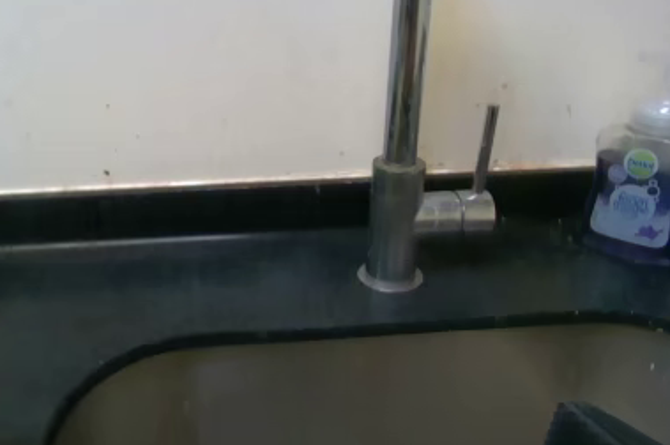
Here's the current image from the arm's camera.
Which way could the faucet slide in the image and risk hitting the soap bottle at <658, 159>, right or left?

right

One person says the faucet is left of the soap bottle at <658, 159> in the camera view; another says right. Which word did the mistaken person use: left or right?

right

